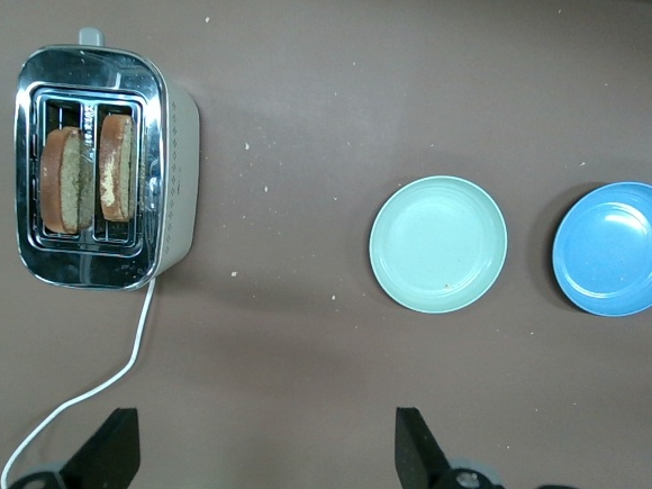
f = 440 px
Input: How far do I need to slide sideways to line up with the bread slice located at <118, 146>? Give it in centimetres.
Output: 15.3 centimetres left
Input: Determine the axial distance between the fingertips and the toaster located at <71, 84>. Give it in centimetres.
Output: 28.0 centimetres
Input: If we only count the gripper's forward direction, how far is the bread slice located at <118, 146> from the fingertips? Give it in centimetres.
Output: 24.7 centimetres
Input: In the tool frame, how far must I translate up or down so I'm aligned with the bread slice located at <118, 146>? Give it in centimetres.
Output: 13.8 centimetres up
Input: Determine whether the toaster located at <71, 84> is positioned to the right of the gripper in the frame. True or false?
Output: false
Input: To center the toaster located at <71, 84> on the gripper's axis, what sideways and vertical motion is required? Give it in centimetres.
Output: 21.2 centimetres left / 20.3 centimetres up
